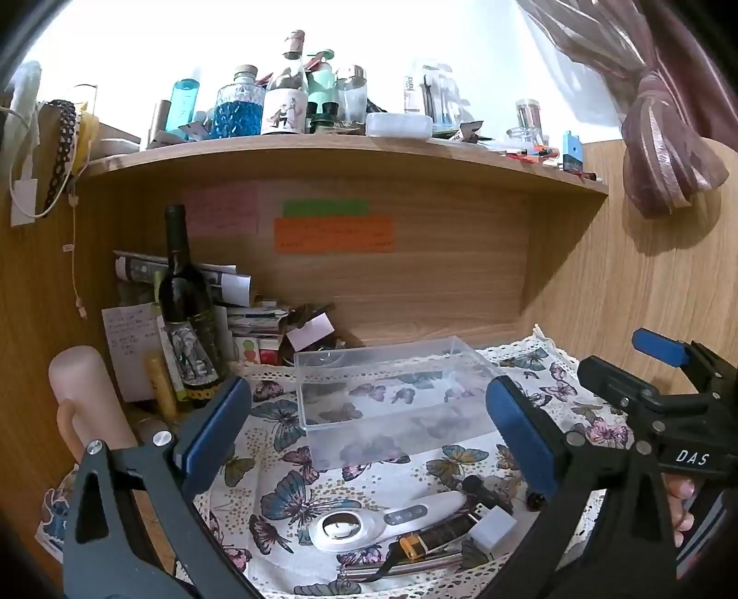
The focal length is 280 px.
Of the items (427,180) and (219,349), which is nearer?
(219,349)

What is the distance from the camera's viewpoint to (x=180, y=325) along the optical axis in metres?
0.27

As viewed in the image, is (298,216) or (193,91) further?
(298,216)

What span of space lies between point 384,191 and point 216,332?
13.66 inches

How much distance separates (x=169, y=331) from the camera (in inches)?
10.70

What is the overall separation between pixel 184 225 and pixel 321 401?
29.9 cm

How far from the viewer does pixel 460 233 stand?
0.51 m

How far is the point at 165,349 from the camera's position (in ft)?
1.02

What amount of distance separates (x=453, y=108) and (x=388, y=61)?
6.43 inches

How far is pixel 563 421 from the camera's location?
306mm

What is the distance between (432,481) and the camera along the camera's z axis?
250 millimetres

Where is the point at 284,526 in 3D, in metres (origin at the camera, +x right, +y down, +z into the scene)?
(-0.077, 0.208, 0.188)

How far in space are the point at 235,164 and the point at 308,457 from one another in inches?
13.75

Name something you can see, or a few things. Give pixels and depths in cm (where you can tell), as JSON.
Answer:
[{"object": "white plug adapter", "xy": [492, 527], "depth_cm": 15.9}, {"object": "metal tube", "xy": [400, 569]}, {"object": "round lens", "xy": [341, 527], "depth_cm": 17.3}, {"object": "pink mug", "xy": [87, 401]}, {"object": "wine bottle", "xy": [185, 314], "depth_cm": 27.4}, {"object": "gold band", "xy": [438, 538]}]

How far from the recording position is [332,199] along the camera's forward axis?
45.3 cm

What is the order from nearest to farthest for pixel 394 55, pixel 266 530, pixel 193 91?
pixel 266 530
pixel 193 91
pixel 394 55

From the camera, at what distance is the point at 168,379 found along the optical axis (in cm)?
31.3

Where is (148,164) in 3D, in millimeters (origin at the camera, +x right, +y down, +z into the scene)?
(-231, -140, 205)
